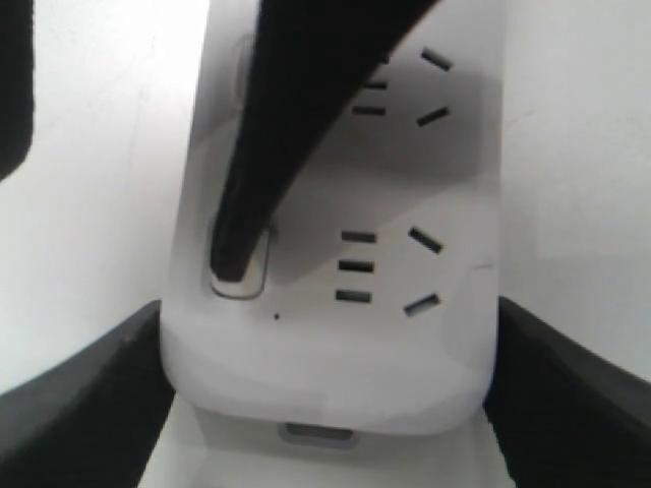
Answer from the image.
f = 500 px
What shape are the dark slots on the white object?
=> Thin, narrow rectangles
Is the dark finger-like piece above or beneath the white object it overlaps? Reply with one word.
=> Above
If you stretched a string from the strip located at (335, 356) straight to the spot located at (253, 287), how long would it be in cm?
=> 2.2 cm
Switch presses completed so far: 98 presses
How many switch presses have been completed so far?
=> So far, 98 presses have been completed.
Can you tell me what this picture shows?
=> A close-up of a white power strip with dark socket slots, with black gripper parts around it and a dark finger reaching over a switch-like button.
